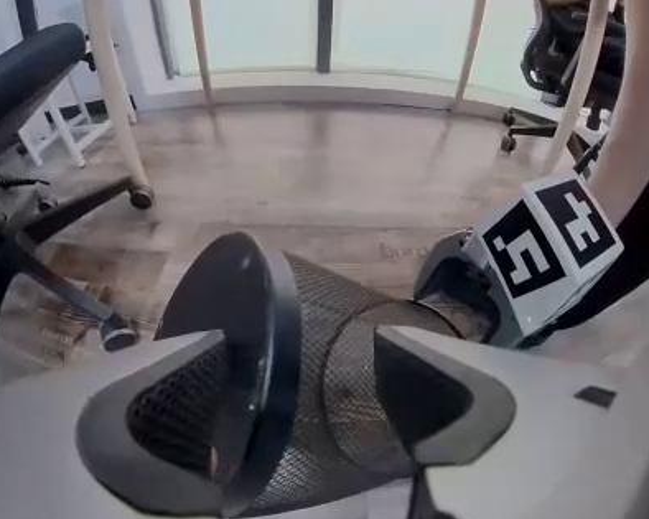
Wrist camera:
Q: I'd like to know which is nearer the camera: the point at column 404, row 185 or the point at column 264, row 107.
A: The point at column 404, row 185
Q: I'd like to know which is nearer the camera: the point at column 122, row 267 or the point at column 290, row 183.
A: The point at column 122, row 267
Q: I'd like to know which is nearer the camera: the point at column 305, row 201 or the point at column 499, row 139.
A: The point at column 305, row 201
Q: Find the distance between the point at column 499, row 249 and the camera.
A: ~160 millimetres
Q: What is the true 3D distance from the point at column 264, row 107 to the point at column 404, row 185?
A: ~762 millimetres
